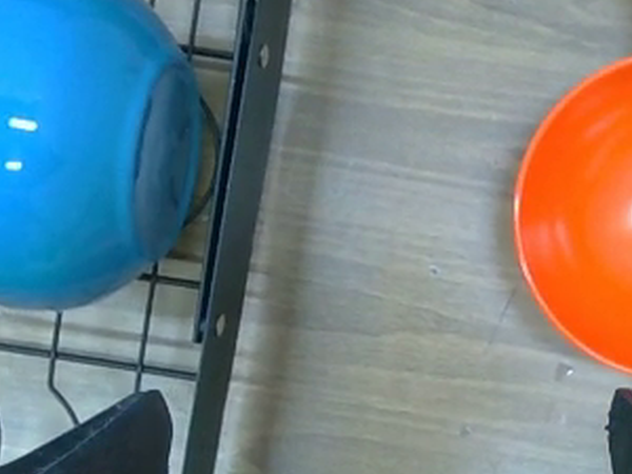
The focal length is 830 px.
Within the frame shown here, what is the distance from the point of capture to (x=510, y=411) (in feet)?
1.083

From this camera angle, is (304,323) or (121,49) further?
(304,323)

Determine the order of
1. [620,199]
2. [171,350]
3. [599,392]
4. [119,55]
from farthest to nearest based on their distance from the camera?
[171,350] → [599,392] → [620,199] → [119,55]

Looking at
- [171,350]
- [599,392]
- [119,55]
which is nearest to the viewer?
[119,55]

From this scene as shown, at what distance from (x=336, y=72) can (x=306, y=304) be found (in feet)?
0.315

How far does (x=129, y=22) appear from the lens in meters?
0.268

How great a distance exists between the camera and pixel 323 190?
1.136ft

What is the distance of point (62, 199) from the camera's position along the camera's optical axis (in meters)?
0.250

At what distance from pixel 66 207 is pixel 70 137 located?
0.067 feet

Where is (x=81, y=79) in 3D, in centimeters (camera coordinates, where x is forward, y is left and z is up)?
(24.9, 6.6, 4.4)

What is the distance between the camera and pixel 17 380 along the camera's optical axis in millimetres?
365

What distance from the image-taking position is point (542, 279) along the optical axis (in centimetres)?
28.1

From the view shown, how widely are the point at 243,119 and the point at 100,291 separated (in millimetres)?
75

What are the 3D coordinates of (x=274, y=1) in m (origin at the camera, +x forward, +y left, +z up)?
(0.310, 0.014, 0.085)

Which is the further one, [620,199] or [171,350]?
[171,350]

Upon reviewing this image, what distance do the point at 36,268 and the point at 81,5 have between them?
0.259ft

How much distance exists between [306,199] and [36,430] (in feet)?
0.500

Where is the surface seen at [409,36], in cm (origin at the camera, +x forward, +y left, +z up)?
(34.2, -3.9, 8.1)

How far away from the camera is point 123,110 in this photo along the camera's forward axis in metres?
0.257

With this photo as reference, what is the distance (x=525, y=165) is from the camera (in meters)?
0.279

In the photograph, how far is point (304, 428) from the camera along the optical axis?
344 mm

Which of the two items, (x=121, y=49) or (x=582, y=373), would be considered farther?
(x=582, y=373)

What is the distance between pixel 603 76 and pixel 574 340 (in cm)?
9.0
